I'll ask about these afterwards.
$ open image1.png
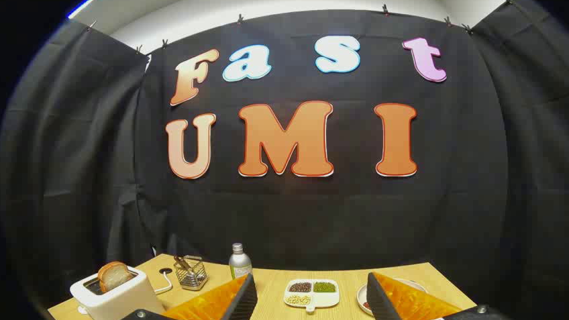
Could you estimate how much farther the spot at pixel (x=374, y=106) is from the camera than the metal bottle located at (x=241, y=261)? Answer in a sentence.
Measured from the camera, the spot at pixel (x=374, y=106) sits behind the metal bottle located at (x=241, y=261) by 24.1 centimeters.

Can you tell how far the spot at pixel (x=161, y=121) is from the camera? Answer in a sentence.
The estimated depth of the spot at pixel (x=161, y=121) from the camera is 104.5 centimeters.

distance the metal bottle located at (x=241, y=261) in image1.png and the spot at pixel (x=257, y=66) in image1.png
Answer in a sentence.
The metal bottle located at (x=241, y=261) in image1.png and the spot at pixel (x=257, y=66) in image1.png sit about 86.9 centimeters from each other.

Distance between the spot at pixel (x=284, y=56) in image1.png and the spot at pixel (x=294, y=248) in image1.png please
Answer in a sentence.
The distance of the spot at pixel (x=284, y=56) in image1.png from the spot at pixel (x=294, y=248) in image1.png is about 92.5 centimeters.

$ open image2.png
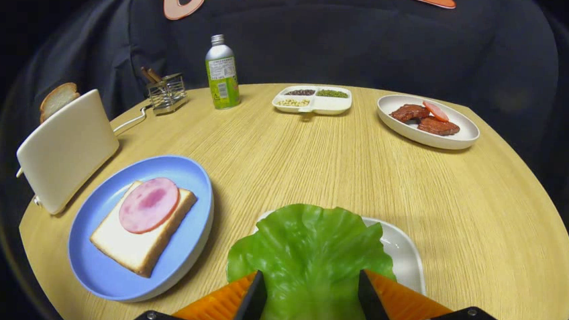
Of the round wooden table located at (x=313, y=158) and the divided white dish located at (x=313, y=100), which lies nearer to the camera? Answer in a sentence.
In this photo, of the round wooden table located at (x=313, y=158) and the divided white dish located at (x=313, y=100), the one closer to the camera is the round wooden table.

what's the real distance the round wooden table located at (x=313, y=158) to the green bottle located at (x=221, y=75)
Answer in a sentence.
The estimated distance from the green bottle located at (x=221, y=75) to the round wooden table located at (x=313, y=158) is 30.5 centimeters.

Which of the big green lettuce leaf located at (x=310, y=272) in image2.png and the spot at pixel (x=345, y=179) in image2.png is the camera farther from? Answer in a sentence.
As for the big green lettuce leaf located at (x=310, y=272) in image2.png and the spot at pixel (x=345, y=179) in image2.png, the farther away is the spot at pixel (x=345, y=179) in image2.png.

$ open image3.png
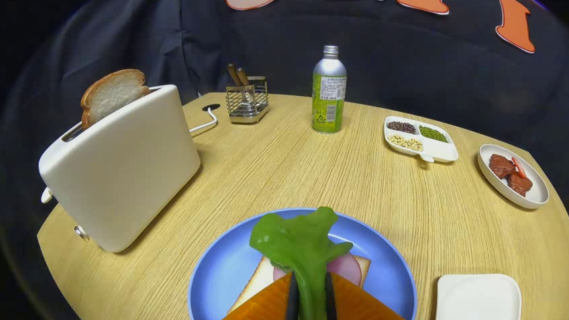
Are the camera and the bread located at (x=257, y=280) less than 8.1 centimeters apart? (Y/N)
N

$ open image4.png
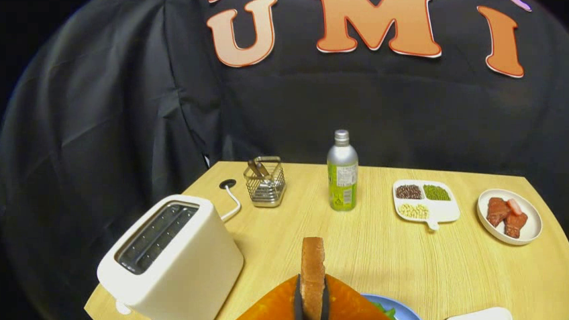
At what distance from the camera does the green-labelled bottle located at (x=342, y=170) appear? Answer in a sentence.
The distance between the lens and the green-labelled bottle located at (x=342, y=170) is 42.3 centimeters.

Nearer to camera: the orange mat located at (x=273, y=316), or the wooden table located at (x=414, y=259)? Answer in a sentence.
Comparing the orange mat located at (x=273, y=316) with the wooden table located at (x=414, y=259), the nearer to the camera is the orange mat.

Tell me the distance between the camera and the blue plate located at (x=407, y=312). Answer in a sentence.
In this image, the depth of the blue plate located at (x=407, y=312) is roughly 18.9 centimeters.

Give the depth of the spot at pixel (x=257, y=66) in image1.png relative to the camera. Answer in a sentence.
Seen from the camera, the spot at pixel (x=257, y=66) in image1.png lies at a depth of 89.3 centimeters.

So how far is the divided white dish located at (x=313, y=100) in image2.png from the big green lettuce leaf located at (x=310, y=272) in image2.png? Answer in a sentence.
The big green lettuce leaf located at (x=310, y=272) in image2.png lies at a distance from the divided white dish located at (x=313, y=100) in image2.png of about 38.2 centimeters.

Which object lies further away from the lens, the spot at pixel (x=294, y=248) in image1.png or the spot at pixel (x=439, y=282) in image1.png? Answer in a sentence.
Depth comparison of the spot at pixel (x=294, y=248) in image1.png and the spot at pixel (x=439, y=282) in image1.png: the farther is the spot at pixel (x=294, y=248) in image1.png.

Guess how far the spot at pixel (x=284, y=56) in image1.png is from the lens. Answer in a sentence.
From the lens, the spot at pixel (x=284, y=56) in image1.png is about 86.8 centimeters away.

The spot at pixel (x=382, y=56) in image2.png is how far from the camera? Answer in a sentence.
The estimated depth of the spot at pixel (x=382, y=56) in image2.png from the camera is 54.1 centimeters.

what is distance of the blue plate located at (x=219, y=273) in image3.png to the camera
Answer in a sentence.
The camera sees the blue plate located at (x=219, y=273) in image3.png at a depth of 17.6 centimeters.

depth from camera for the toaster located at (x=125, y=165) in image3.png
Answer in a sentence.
The estimated depth of the toaster located at (x=125, y=165) in image3.png from the camera is 20.5 centimeters.

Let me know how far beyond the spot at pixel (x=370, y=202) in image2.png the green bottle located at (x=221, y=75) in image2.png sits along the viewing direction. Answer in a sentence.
The green bottle located at (x=221, y=75) in image2.png is more remote from the camera than the spot at pixel (x=370, y=202) in image2.png by 22.0 centimeters.

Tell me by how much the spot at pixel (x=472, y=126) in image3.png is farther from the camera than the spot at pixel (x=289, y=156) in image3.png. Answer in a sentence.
From the viewpoint, the spot at pixel (x=472, y=126) in image3.png is farther than the spot at pixel (x=289, y=156) in image3.png by approximately 11.9 centimeters.

